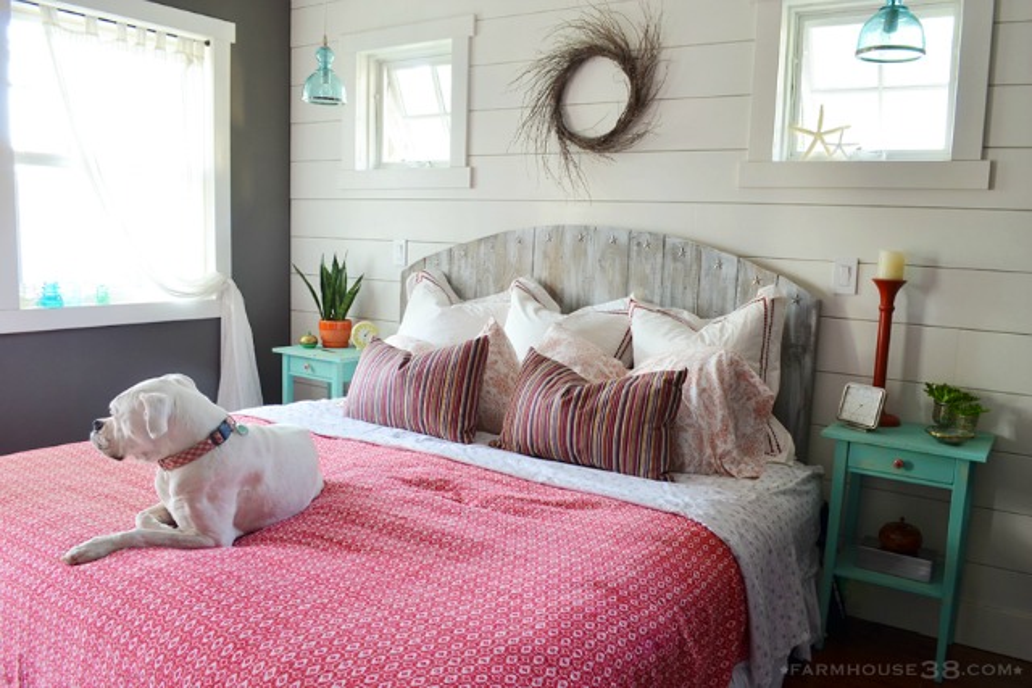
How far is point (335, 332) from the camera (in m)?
3.900
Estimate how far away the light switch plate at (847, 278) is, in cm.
276.2
